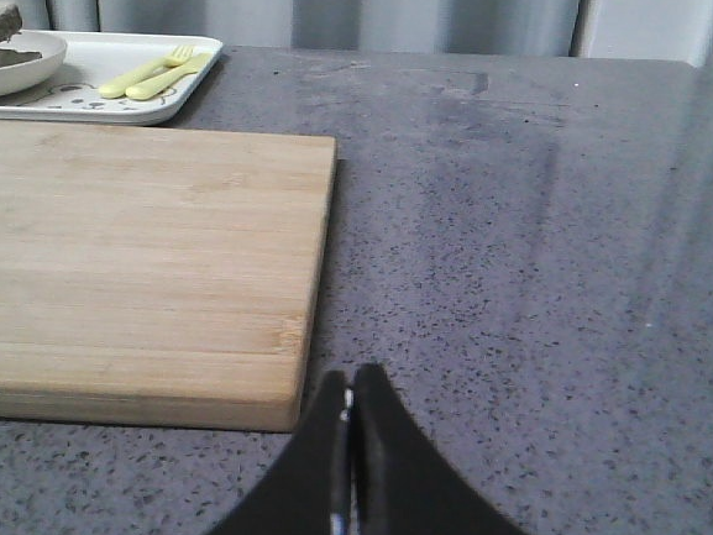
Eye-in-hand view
Need to know if the surface at <514, 503> is further from the camera than the surface at <513, 187>. (Y/N) N
Give me the depth of the surface at <538, 384>. (in millimeters) No need to be exact. 225
Guess how far the surface at <515, 141> is from the lens. (in millimeters) No need to be exact. 450
which is deeper the surface at <482, 179> or the surface at <271, 284> surface at <482, 179>
From this vantage point, how far off is the surface at <408, 515>? (in millimeters) No need to be exact. 68
